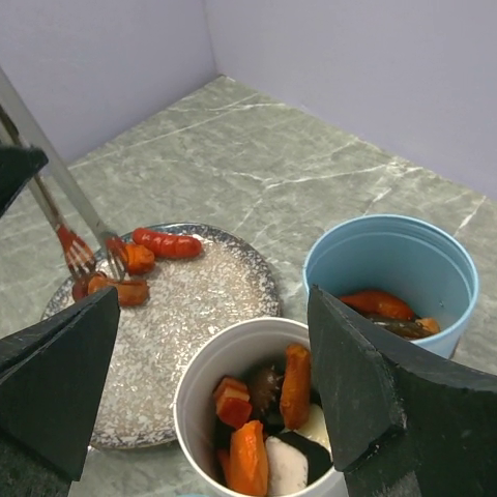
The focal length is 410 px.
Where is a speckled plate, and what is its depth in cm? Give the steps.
Location: (204, 294)
Endpoints: (154, 444), (228, 233)
Apparent size = sqrt((228 - 154)**2 + (444 - 233)**2) = 224 px
Real size ~ 24.6 cm
Depth = focal length * real size / apparent size = 410 * 24.6 / 224 = 45.0 cm
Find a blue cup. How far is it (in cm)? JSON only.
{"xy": [402, 256], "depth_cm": 31.4}
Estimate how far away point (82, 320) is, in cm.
11.2
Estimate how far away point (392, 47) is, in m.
0.48
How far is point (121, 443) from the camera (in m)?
0.36
